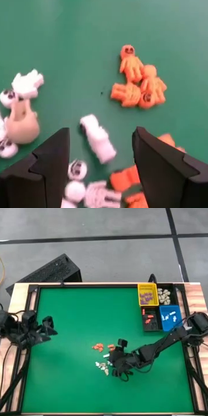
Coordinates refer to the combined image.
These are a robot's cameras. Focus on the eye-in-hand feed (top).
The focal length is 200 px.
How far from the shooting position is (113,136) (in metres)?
0.161

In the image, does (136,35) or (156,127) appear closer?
(156,127)

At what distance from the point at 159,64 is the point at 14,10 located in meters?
0.161

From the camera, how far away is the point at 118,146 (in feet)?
0.522

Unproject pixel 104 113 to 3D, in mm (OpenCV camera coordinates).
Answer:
(0, 8, 169)

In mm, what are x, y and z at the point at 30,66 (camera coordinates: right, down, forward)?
(-66, -34, 172)

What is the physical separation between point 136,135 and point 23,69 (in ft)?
0.395

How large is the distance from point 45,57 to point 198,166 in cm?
15.6

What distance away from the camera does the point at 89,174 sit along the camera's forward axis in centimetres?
14.3

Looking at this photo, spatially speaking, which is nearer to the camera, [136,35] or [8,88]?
[8,88]

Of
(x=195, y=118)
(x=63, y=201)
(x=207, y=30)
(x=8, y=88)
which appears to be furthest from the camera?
(x=207, y=30)

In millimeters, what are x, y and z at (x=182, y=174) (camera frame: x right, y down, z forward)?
(24, 22, 64)

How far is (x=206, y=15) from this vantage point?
279 mm

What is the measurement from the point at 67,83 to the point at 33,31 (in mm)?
67

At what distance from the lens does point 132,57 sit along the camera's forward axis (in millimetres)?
186

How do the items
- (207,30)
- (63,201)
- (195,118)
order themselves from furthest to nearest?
(207,30) > (195,118) > (63,201)

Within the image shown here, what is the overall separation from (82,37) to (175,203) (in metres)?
0.176

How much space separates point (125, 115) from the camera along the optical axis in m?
0.173

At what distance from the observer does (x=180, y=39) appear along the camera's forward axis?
0.803 feet

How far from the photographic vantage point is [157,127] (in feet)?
0.587

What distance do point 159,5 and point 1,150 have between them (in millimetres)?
253

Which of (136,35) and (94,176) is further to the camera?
(136,35)

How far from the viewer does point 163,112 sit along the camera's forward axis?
0.188m
